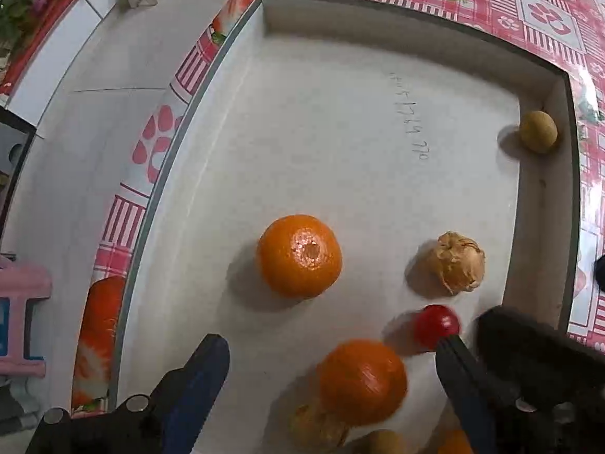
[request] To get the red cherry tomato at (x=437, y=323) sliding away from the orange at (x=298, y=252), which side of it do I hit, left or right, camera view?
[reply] Left
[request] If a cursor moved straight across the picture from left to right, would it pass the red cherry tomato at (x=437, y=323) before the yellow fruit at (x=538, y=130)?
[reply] Yes
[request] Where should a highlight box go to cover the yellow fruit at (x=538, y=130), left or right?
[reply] Right
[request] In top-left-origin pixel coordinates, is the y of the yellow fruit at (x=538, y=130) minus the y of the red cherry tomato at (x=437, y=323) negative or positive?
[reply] Negative
